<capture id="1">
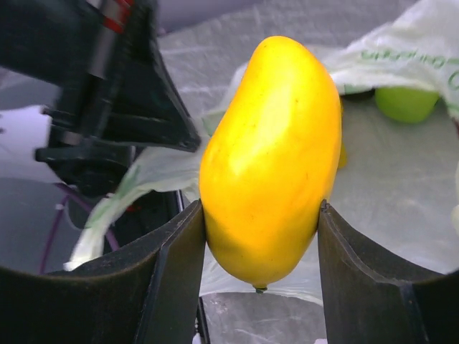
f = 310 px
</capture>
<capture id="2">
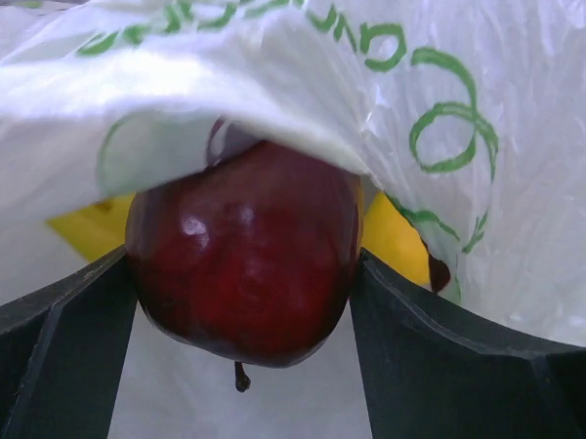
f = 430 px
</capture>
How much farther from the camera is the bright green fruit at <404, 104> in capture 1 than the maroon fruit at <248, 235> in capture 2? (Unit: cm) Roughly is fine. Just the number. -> 24
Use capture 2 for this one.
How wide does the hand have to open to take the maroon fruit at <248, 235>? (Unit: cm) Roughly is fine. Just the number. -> 7
